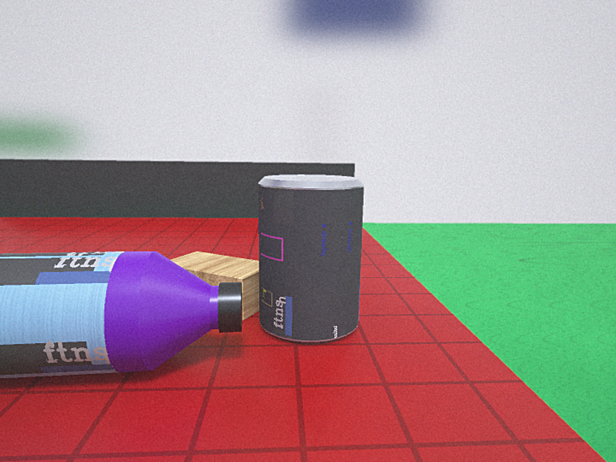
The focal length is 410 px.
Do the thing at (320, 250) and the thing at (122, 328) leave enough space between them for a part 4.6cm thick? no
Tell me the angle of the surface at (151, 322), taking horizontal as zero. about 83 deg
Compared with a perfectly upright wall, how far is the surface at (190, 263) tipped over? about 90 deg
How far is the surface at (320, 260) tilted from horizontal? about 90 deg
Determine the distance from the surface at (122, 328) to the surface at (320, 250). about 12.1cm
